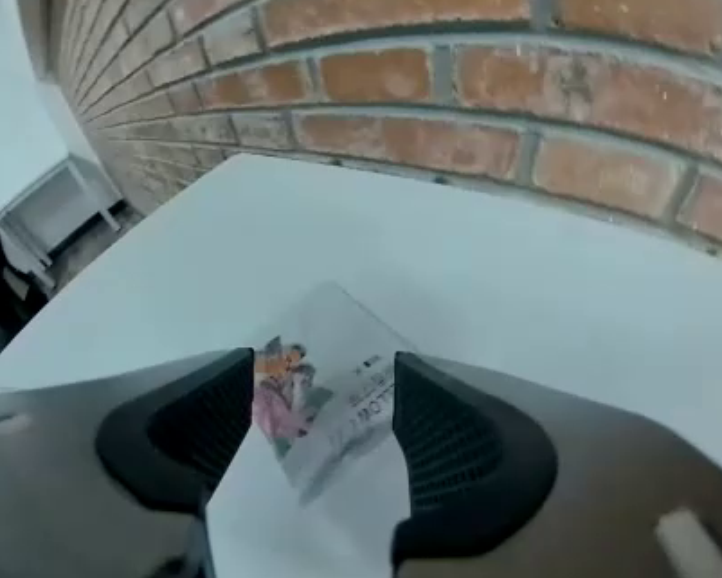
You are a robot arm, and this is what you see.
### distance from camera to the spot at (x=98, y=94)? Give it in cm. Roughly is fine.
50cm.

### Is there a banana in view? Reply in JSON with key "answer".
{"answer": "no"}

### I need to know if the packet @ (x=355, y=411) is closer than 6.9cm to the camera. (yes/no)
No.

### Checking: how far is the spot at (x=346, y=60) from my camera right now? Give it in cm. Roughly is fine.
16cm.

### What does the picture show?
A two-fingered gripper is over a flat, pale item with a colourful picture and printed text, on a white surface beside a brick wall.

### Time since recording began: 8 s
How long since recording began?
8 seconds

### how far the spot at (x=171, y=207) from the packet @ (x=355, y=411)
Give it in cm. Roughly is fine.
30cm.

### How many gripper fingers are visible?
There are two gripper fingers visible.

